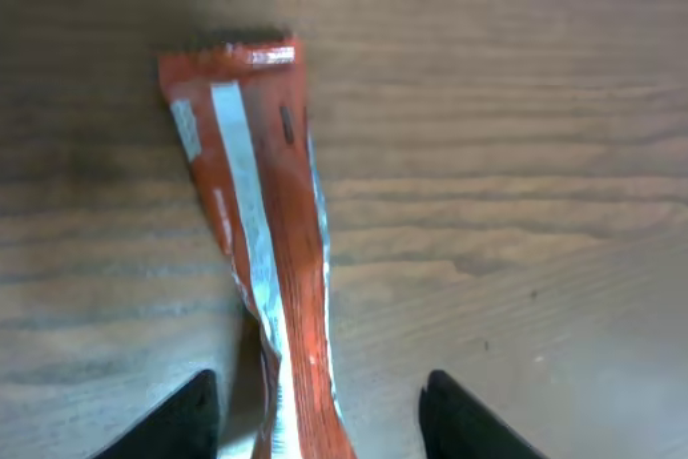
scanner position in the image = not in this picture
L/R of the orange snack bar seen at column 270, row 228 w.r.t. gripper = left
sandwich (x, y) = sandwich not visible
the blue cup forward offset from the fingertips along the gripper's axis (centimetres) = blue cup not found
